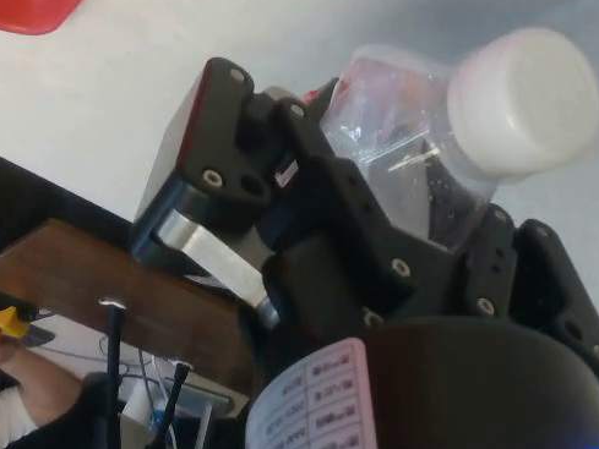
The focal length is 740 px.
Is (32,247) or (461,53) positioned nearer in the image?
(461,53)

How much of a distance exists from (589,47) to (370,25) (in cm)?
10.2

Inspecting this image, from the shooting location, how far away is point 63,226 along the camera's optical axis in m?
0.855

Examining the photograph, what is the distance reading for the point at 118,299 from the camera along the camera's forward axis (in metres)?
1.029

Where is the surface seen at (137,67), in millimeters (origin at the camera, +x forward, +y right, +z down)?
(453, -99, -96)

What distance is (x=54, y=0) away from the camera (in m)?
0.403

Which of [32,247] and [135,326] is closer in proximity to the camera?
[32,247]

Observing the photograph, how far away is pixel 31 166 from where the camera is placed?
625 mm

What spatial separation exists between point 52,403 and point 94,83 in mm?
1415

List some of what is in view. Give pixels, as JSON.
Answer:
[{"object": "white cap", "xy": [522, 104]}]

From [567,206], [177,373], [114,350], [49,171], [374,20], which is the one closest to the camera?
[374,20]

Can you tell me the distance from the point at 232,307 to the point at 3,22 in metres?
0.591

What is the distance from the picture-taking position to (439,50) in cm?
37.5

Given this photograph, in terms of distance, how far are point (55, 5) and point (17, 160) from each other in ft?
0.816

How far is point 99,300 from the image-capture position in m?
1.060

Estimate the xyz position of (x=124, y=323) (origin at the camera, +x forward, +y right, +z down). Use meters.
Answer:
(1.141, -0.270, 0.153)

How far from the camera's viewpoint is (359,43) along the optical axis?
38.4 centimetres

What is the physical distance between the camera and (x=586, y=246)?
510 mm
